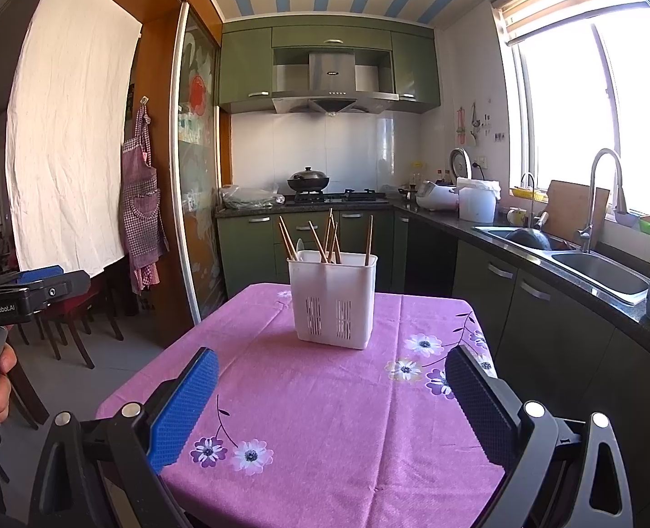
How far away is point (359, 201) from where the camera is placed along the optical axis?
2.044 m

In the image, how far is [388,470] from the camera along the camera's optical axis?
24.1cm

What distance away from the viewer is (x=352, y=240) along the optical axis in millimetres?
1988

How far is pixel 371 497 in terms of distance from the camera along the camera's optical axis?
0.686 feet

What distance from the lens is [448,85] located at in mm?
1745

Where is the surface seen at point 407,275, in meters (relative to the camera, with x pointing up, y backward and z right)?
(-0.070, -1.757, 0.532)

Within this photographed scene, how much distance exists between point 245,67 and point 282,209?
1.178 m

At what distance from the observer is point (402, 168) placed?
7.823ft

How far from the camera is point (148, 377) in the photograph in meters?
0.380

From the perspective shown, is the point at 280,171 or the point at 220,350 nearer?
the point at 220,350

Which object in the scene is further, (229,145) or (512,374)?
(229,145)

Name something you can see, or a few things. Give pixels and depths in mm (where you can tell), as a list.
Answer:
- chopsticks (335, 237)
- holder (333, 300): 451 mm

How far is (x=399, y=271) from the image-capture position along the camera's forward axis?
193.7 cm

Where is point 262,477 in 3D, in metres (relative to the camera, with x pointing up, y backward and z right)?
(-0.232, -0.235, -0.070)

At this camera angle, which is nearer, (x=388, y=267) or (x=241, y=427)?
(x=241, y=427)

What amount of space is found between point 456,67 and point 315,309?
2.236 metres

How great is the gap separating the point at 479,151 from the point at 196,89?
6.252 feet

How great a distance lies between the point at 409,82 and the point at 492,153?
2.891 feet
